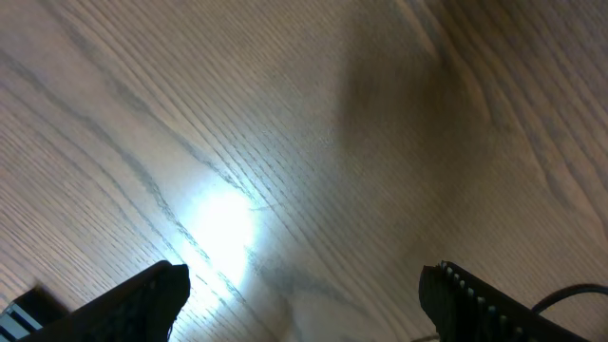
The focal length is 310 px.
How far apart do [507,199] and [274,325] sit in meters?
0.228

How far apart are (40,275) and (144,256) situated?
0.101 m

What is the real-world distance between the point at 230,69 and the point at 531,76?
9.21 inches

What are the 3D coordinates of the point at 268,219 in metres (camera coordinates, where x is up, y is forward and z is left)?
(-0.041, 0.261, 0.032)

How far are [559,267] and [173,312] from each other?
0.306 m

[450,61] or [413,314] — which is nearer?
[450,61]

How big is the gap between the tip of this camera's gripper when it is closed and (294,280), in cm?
18.4

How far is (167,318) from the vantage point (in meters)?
0.093

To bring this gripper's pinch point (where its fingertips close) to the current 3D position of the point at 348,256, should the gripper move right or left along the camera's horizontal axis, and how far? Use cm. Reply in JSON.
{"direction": "right", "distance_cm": 3.6}

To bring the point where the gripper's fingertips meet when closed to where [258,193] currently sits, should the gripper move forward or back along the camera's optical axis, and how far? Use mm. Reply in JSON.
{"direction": "forward", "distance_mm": 162}

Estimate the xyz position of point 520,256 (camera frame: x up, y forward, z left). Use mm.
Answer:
(-71, 259, -181)

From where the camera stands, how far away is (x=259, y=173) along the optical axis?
0.255 m

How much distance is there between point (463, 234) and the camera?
0.257 meters

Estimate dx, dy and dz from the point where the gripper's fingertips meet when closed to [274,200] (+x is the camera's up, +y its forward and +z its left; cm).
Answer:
(0.9, 16.3, 2.6)

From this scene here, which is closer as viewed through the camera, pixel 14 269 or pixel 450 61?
pixel 450 61

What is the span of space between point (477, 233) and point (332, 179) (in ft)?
0.428

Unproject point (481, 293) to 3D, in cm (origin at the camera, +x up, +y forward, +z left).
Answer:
(-2.9, 7.4, -4.2)

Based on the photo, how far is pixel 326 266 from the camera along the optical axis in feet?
0.872

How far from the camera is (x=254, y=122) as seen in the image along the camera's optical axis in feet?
0.814

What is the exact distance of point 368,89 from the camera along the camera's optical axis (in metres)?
0.241

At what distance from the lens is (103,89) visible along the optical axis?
0.248 meters

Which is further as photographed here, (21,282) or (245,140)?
(21,282)

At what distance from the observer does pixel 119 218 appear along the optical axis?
265 mm

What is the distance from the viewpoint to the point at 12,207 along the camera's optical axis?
26.7 cm

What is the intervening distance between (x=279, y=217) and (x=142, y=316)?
18.1 cm
